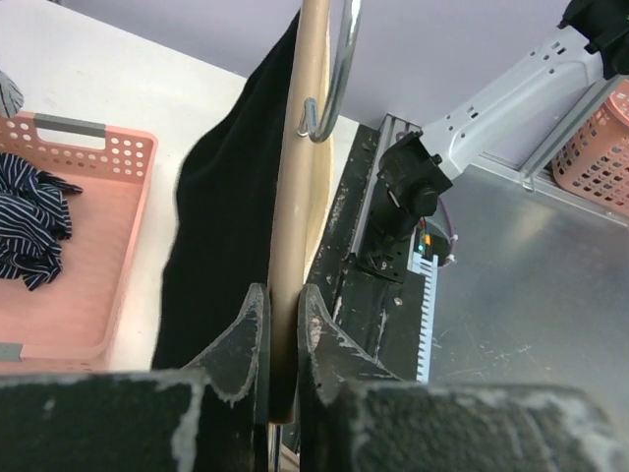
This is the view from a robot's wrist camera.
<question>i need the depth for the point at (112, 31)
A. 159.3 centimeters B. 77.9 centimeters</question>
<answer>B</answer>
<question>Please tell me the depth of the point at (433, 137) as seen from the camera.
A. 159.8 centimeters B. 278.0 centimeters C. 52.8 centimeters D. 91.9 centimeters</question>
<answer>C</answer>
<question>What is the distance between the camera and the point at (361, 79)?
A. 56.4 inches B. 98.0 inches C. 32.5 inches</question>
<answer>C</answer>
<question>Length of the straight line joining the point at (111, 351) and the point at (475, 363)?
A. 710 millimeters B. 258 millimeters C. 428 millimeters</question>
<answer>C</answer>
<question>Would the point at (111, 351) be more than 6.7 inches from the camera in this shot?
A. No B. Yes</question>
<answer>B</answer>
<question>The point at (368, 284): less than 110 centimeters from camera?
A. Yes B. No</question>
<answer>A</answer>
